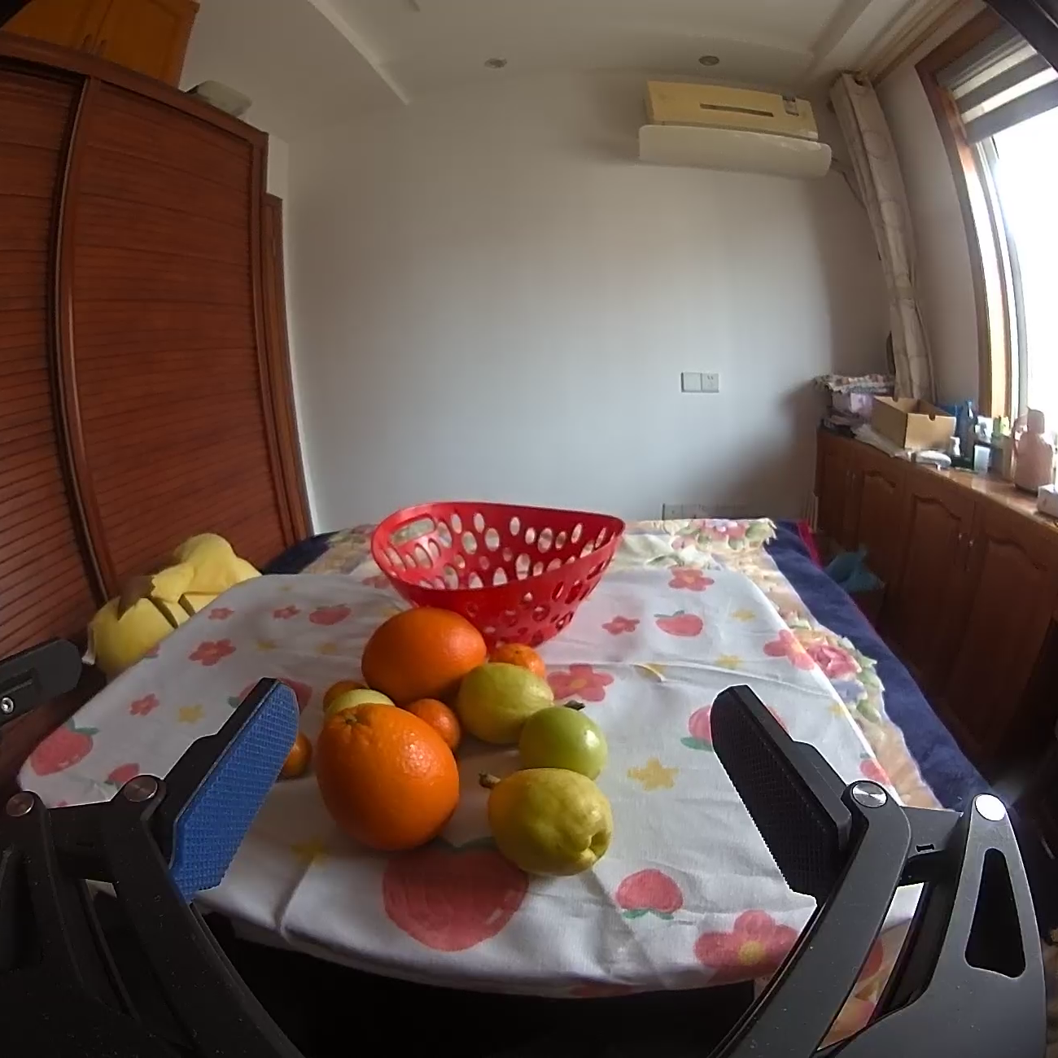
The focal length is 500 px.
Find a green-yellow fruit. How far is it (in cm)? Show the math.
Location: (497, 699)
Edges: (468, 732), (528, 670)
Apparent size = √((528 - 468)² + (732 - 670)²) = 86 px
Real size ≈ 5.8 cm
Distance from the camera = focal length · real size / apparent size = 500 · 5.8 / 86 = 33.7 cm
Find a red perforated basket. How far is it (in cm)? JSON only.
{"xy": [478, 545], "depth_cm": 57.7}
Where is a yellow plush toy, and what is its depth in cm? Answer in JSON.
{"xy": [153, 604], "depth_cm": 66.5}
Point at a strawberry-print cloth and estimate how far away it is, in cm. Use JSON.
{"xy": [687, 902], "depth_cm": 19.4}
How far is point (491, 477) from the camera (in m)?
2.308
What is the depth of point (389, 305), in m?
2.099
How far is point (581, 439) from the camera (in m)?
2.179
